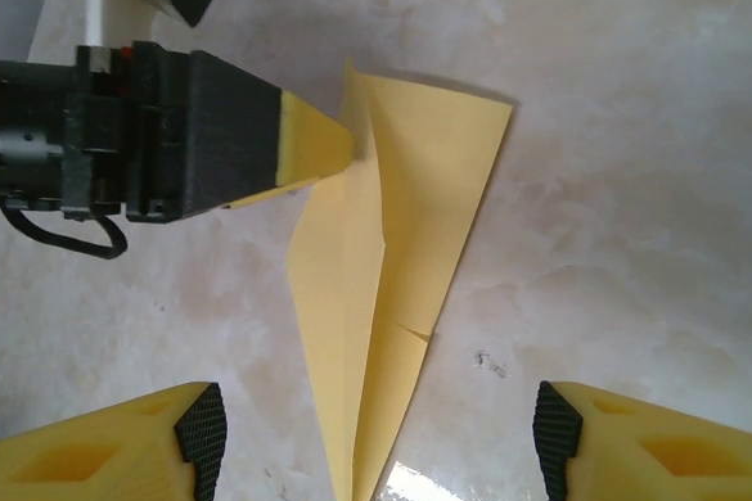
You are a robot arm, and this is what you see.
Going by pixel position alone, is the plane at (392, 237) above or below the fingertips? above
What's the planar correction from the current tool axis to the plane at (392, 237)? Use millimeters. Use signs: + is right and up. 6, -35
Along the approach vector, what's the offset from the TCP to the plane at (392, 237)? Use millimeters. 132
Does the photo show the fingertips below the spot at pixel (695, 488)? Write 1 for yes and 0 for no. 0
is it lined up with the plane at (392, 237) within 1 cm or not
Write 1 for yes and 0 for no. 0
